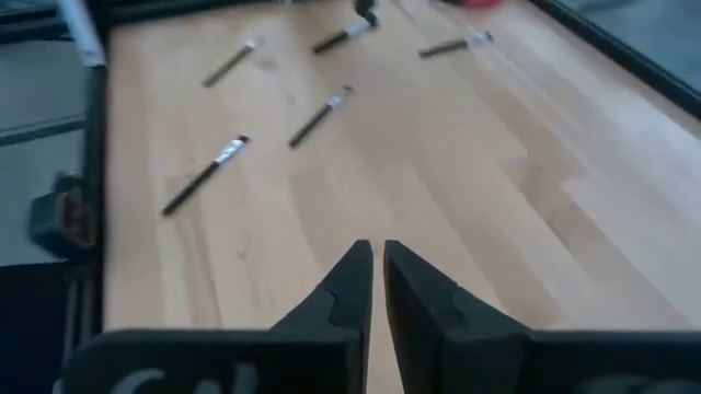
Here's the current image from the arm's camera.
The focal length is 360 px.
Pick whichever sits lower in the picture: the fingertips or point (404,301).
point (404,301)
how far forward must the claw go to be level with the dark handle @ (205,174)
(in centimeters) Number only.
30.4
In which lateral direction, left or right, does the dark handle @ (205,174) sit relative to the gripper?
left
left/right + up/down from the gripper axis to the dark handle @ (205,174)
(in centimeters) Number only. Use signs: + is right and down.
[-18.0, 6.4]
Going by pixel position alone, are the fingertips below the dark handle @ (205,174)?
yes
